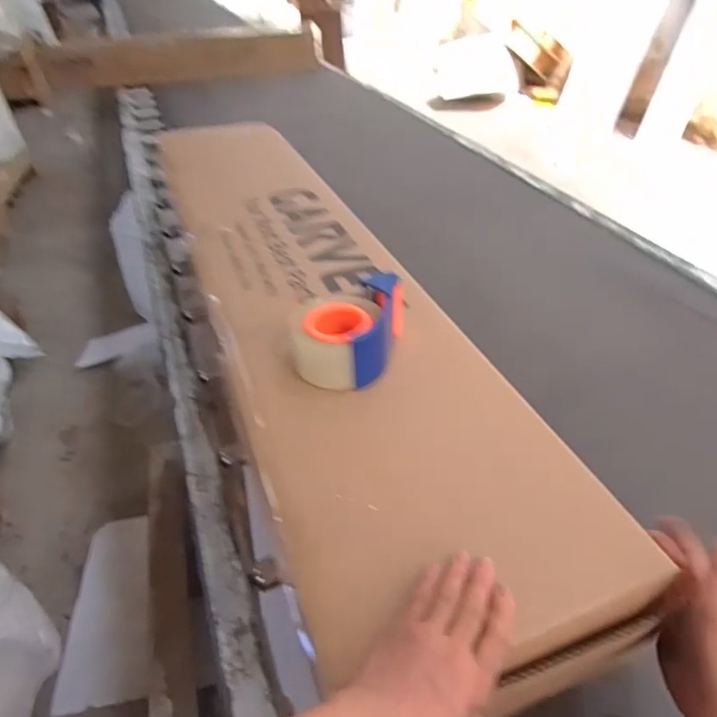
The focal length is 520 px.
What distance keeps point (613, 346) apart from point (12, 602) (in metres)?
1.287

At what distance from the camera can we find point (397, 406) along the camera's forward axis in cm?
57.3

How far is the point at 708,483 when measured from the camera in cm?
81.6

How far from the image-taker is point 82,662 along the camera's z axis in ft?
4.415

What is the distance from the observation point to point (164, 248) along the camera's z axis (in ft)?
4.493

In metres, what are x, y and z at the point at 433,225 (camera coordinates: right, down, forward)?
(0.164, -0.291, 1.152)

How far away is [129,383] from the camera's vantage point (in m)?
1.968

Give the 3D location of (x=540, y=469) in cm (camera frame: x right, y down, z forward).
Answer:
(18.2, 11.0, 51.3)

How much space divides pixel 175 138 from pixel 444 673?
124.0cm

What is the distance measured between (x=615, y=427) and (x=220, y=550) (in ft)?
2.403

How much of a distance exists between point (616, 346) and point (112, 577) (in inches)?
56.59

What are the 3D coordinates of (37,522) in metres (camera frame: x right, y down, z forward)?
(-1.031, 0.529, 1.689)

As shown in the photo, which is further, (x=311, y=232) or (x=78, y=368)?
(x=78, y=368)

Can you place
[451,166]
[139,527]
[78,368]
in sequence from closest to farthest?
[139,527] → [451,166] → [78,368]

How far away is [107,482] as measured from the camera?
1.795 metres

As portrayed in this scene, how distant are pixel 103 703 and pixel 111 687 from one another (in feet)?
0.181

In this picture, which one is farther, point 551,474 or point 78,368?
point 78,368

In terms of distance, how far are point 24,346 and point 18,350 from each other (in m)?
0.028

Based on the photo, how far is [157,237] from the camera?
1.350 metres

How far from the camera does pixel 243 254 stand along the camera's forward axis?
2.701 ft

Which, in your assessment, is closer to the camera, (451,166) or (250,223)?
(250,223)

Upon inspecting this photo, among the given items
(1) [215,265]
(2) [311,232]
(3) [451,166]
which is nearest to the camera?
(1) [215,265]

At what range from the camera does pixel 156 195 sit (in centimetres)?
154.2
